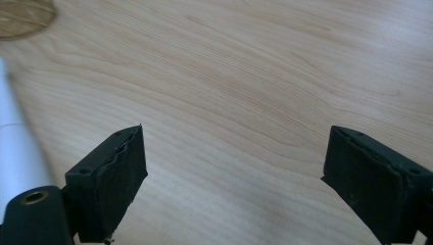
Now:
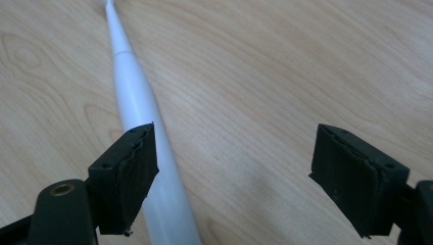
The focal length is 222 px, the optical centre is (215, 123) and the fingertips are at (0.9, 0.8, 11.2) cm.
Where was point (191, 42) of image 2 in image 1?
[98, 100]
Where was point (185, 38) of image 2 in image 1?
[92, 97]
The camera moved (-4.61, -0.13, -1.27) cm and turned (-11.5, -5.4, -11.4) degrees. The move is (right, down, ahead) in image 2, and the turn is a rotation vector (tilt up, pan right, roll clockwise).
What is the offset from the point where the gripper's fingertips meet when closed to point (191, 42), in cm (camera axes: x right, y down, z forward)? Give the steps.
Match in image 1: (98, 100)
Lens distortion: small
Corrected for the turn = (98, 100) rotated by (11.5, 5.4, 11.4) degrees = (129, 34)
Disparity in x = 129 - 191 = -62 px
Pixels from centre = 129 - 215 = -86 px
Depth = (focal length × move right - pixels from centre × move ahead) / disparity = (222 × (-4.61) - (-86) × (-1.27)) / (-62) = (-1023.42 - 109.22) / (-62) = -1132.64 / (-62) = 18.3 cm
Right of the camera = (x - centre x) × depth / focal length = (191 - 215) × 18.3 / 222 = -2.0 cm
Down from the camera = (y - centre y) × depth / focal length = (42 - 123) × 18.3 / 222 = -6.7 cm
Offset = (right, down, depth) - fingertips = (-2.0, -6.7, 18.3) - (0.9, 0.8, 11.2) = (-2.9, -7.5, 7.1) cm
Between the fingers? no
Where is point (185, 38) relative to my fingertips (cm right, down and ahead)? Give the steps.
Match in image 1: (92, 97)
Lens distortion: small
Corrected for the turn = (92, 97) rotated by (11.5, 5.4, 11.4) degrees = (124, 30)
Disparity in x = 124 - 185 = -61 px
Pixels from centre = 124 - 215 = -91 px
Depth = (focal length × move right - pixels from centre × move ahead) / disparity = (222 × (-4.61) - (-91) × (-1.27)) / (-61) = (-1023.42 - 115.57) / (-61) = -1138.99 / (-61) = 18.7 cm
Right of the camera = (x - centre x) × depth / focal length = (185 - 215) × 18.7 / 222 = -2.5 cm
Down from the camera = (y - centre y) × depth / focal length = (38 - 123) × 18.7 / 222 = -7.2 cm
Offset = (right, down, depth) - fingertips = (-2.5, -7.2, 18.7) - (0.9, 0.8, 11.2) = (-3.4, -8.0, 7.5) cm
Between the fingers? no
